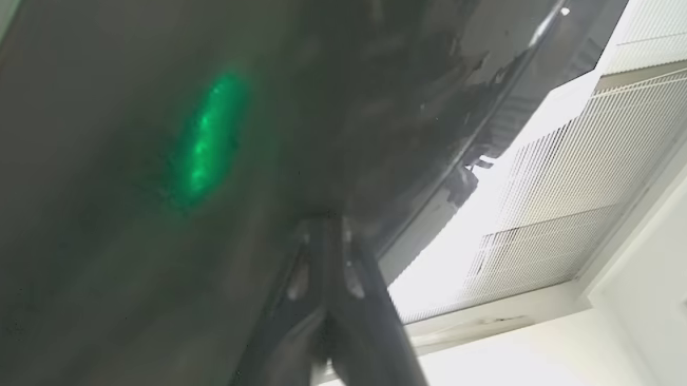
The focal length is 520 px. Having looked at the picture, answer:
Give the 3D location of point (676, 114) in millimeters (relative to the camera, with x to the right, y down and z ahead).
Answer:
(1326, -312, 2037)

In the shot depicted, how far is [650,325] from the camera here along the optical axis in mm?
2615

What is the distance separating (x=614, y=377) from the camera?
2614 millimetres

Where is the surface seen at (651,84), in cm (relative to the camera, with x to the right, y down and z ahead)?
(111.9, -39.1, 185.2)

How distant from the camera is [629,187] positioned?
93.25 inches

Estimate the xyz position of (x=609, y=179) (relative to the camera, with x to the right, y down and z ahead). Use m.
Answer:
(1.169, -0.059, 2.287)

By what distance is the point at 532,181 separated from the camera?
7.038 feet

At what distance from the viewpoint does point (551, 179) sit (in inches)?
86.02

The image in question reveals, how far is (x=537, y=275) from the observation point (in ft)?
9.285

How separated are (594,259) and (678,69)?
4.271ft

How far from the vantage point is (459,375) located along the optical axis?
256.3 cm

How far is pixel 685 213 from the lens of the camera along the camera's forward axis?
2313 millimetres

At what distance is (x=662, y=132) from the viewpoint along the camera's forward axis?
2103 mm

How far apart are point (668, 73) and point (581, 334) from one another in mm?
1497
